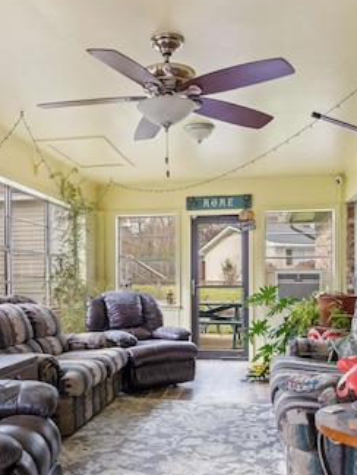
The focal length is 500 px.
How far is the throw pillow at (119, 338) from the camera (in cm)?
504.1
